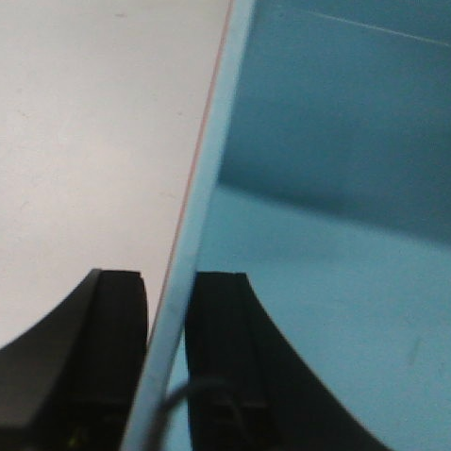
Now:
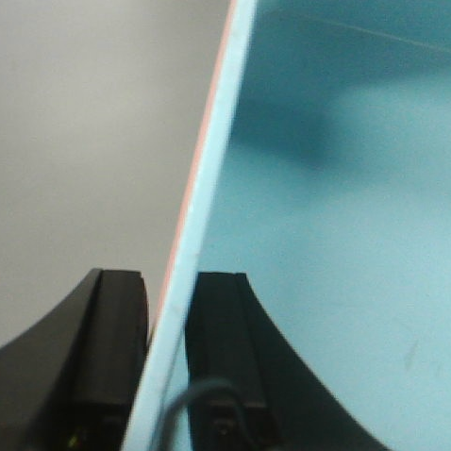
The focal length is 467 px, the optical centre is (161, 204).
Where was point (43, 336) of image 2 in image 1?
on the gripper
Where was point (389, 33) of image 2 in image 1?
[393, 27]
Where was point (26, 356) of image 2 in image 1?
on the gripper
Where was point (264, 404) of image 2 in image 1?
on the gripper
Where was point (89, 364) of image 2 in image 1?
on the gripper
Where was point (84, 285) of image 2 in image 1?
on the gripper
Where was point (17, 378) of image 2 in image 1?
on the gripper
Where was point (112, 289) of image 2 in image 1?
on the gripper
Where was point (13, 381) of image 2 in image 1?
on the gripper
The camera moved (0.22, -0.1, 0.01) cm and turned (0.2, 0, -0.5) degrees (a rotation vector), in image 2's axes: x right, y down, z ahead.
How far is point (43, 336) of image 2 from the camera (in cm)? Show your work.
In image 1: it moves with the camera, so can't triangulate
Estimated depth ≈ 8.7 cm
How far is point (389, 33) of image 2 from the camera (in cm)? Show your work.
In image 1: (393, 27)
Lens distortion: small
Without the rotation = (393, 27) rotated by (-0.2, 0, 0.5) degrees = (394, 31)
Disparity in x = 394 − 389 = 5 px, too small to triangulate
Estimated depth ≈ 20.0 cm
